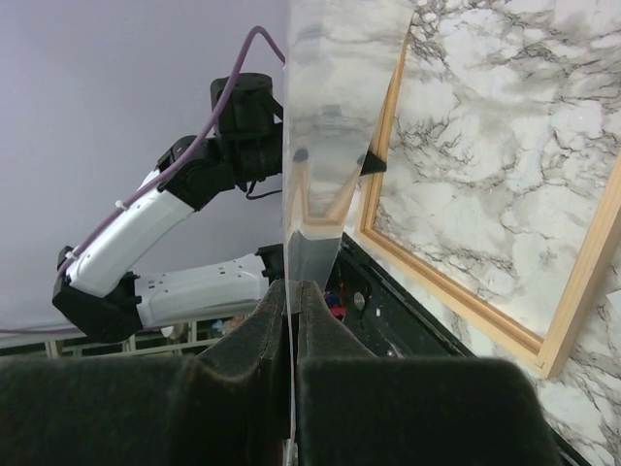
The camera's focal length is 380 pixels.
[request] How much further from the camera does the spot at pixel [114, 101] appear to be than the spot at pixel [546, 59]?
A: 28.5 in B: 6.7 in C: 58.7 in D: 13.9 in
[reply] D
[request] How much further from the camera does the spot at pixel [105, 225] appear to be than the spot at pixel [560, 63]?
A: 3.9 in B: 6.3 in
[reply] B
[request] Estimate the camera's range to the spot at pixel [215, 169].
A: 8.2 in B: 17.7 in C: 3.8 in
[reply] B
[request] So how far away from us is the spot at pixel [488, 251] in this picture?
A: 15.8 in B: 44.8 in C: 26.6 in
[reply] A
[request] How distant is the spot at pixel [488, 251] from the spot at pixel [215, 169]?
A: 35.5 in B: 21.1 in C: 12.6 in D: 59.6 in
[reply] C
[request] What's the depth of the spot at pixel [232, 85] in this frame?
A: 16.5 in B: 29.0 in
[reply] A
